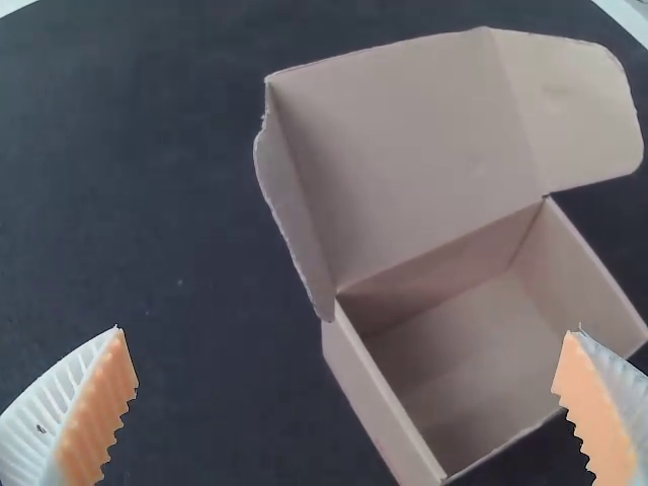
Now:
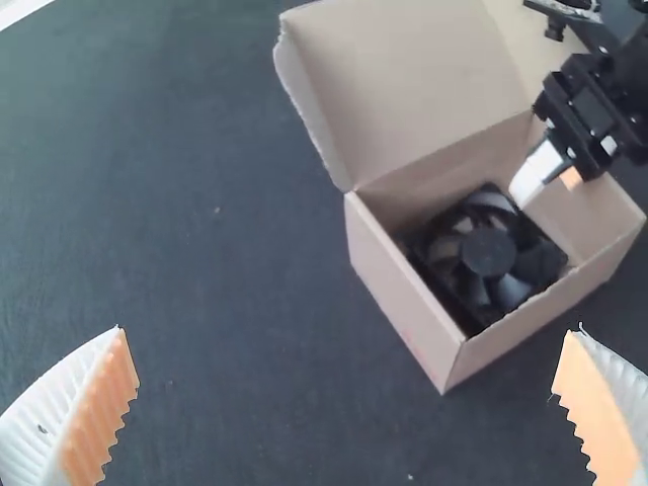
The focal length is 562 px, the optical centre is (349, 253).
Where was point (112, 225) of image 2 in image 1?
[67, 284]
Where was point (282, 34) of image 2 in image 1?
[267, 114]
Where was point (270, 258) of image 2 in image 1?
[235, 344]
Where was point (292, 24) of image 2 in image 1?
[278, 91]
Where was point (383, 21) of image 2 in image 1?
[385, 92]
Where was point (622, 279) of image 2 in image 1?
hidden
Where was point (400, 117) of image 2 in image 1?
[394, 210]
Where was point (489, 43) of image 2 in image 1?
[502, 122]
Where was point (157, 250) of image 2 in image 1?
[113, 320]
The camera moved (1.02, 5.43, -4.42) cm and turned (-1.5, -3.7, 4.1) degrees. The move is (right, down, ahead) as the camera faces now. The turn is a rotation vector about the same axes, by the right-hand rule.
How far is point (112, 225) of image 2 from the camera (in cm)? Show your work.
Same point in image 1: (67, 284)
Lens distortion: too large to triangulate
Depth ≈ 45.6 cm
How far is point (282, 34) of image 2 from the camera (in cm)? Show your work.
Same point in image 1: (267, 114)
Lens distortion: too large to triangulate
Depth ≈ 28.4 cm
